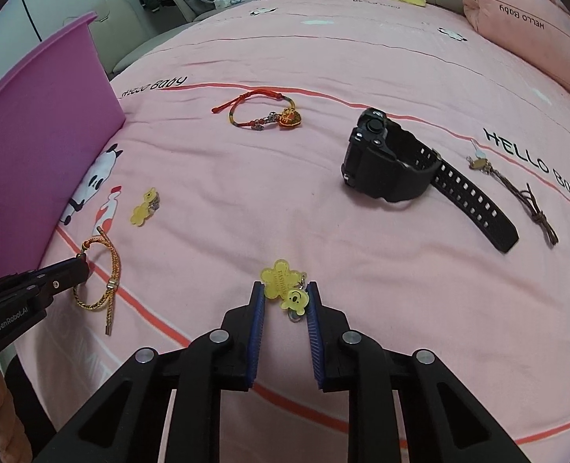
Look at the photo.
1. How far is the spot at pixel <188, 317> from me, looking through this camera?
It's roughly 12.5 centimetres from the lens.
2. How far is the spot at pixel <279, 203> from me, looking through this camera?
It's roughly 15.6 centimetres from the lens.
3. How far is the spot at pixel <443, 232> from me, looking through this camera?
It's roughly 12.9 centimetres from the lens.
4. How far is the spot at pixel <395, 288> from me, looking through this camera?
It's roughly 11.7 centimetres from the lens.
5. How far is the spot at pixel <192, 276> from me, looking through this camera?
It's roughly 13.7 centimetres from the lens.
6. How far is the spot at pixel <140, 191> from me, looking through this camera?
It's roughly 18.3 centimetres from the lens.
